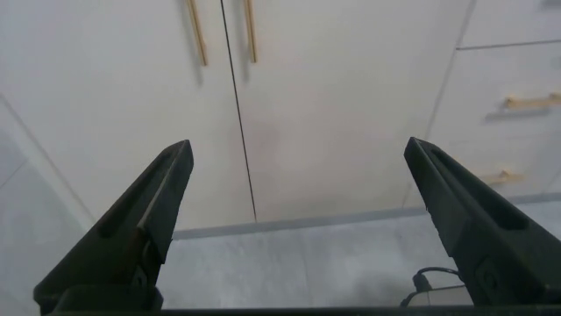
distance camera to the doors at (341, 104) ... 23 inches.
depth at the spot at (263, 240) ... 35 inches.
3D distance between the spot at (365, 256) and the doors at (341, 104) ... 19 inches.
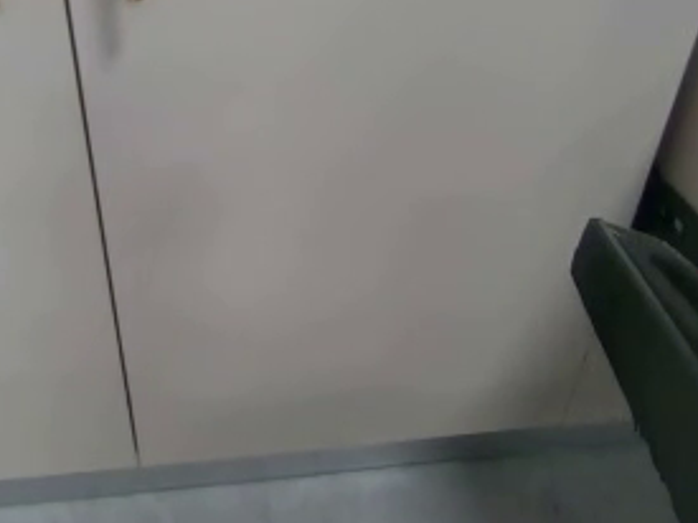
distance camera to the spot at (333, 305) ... 27 inches.
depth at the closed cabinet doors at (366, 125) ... 23 inches.
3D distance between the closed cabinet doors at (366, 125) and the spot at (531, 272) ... 8 inches.
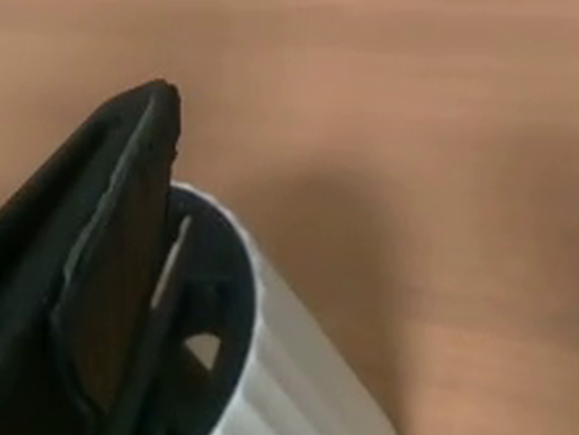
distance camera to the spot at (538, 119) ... 23 inches.
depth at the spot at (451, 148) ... 23 inches.
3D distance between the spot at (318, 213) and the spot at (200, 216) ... 10 inches.
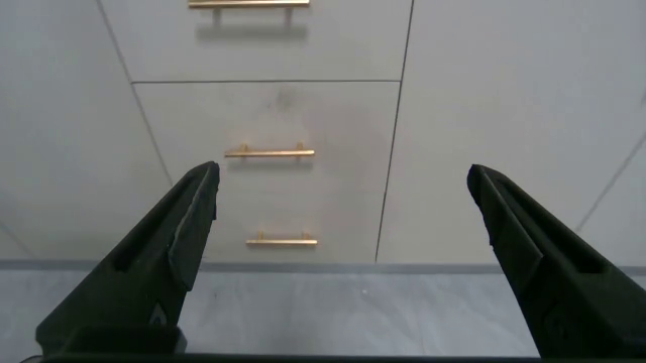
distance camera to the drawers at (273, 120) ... 23 inches.
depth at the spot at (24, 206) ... 29 inches.
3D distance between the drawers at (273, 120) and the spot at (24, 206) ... 24 inches.
